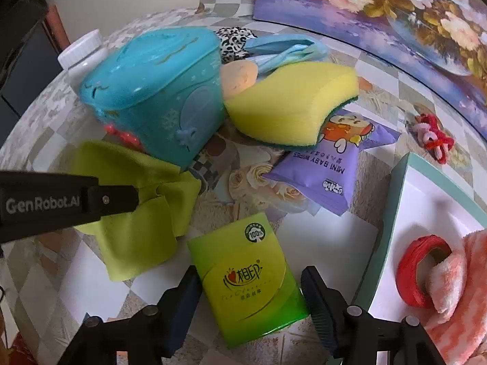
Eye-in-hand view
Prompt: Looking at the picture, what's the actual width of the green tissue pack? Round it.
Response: 4 centimetres

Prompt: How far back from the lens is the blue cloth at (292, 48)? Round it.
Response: 13 centimetres

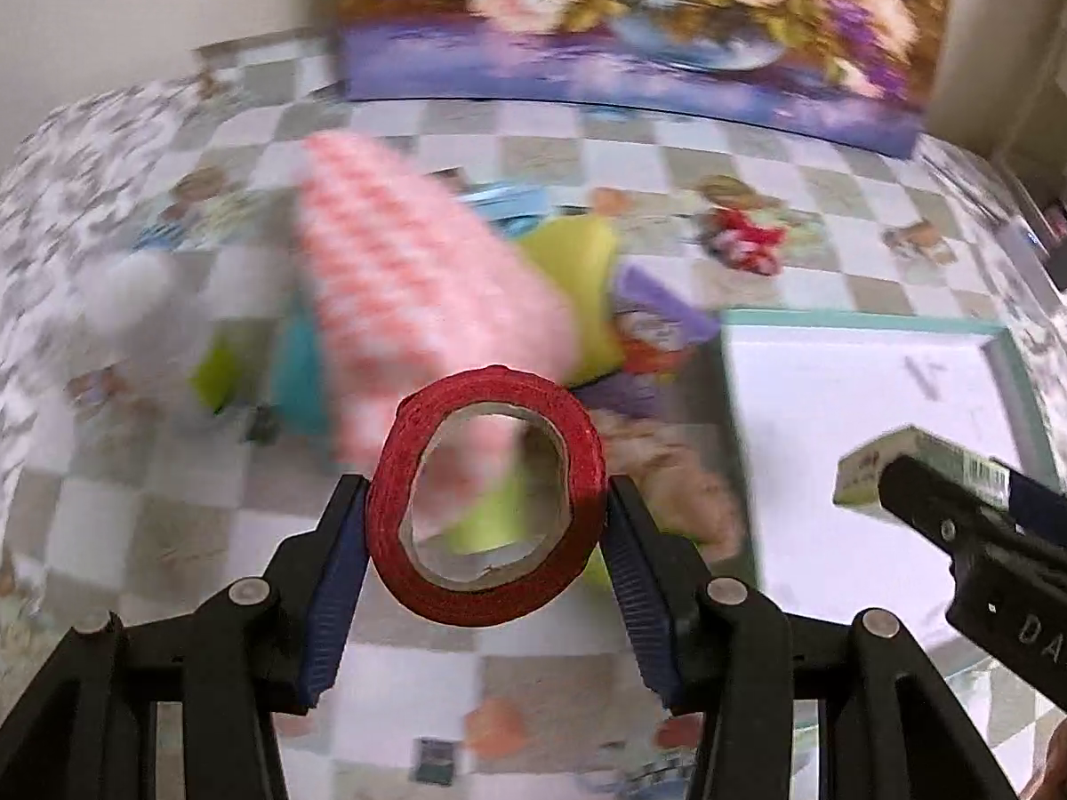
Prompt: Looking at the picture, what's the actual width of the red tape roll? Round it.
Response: 5 centimetres

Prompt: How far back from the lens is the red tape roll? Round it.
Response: 11 centimetres

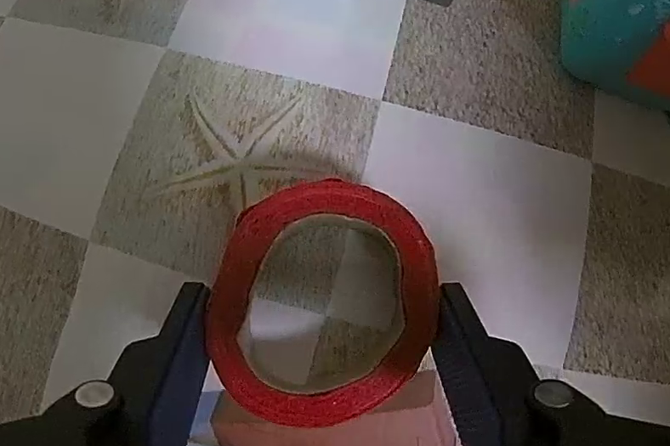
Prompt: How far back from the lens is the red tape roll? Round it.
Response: 12 centimetres

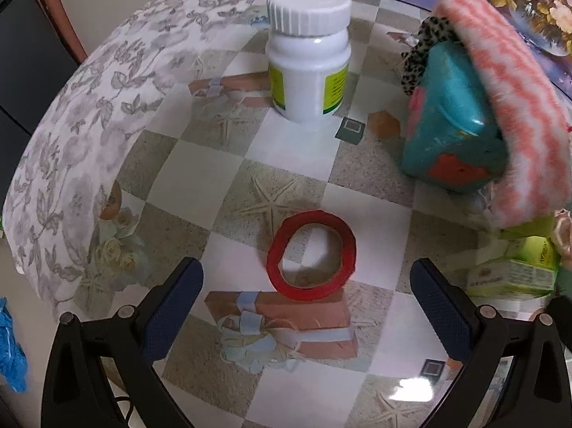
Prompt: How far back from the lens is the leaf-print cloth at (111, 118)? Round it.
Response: 21 centimetres

